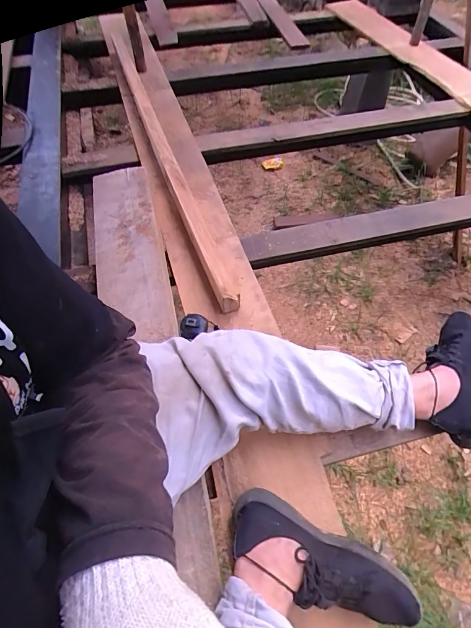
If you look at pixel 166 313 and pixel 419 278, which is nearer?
pixel 166 313

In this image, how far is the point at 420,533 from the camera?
130.9 cm

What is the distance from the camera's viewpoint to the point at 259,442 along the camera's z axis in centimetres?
66.5

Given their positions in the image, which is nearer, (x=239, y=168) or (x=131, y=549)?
(x=131, y=549)

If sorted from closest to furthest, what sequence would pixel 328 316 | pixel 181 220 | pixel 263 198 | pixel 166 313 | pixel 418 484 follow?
pixel 166 313, pixel 181 220, pixel 418 484, pixel 328 316, pixel 263 198

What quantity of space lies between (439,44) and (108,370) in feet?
8.128

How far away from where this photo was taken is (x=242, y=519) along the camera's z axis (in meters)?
0.550

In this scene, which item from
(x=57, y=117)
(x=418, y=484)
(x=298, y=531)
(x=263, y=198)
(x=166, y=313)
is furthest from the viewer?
(x=263, y=198)

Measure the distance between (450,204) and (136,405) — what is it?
117.2 cm

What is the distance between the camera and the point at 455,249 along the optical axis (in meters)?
2.064

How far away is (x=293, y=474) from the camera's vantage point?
2.104 feet

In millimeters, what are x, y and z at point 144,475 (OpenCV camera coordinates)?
(-61, 108, 245)

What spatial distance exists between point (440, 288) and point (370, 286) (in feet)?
1.150

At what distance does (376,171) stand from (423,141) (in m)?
0.337

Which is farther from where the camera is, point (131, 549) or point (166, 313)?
point (166, 313)

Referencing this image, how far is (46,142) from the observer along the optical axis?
1.088 metres

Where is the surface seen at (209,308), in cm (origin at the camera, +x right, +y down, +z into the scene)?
(-6.2, -1.2, 85.7)

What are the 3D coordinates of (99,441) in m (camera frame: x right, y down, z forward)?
(-0.100, 0.094, 0.267)

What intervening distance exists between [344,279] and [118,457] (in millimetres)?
1850

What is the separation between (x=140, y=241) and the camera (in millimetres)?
871

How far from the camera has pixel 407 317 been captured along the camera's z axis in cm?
180.4

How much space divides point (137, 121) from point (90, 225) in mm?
447

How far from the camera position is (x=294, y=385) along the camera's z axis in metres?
0.568
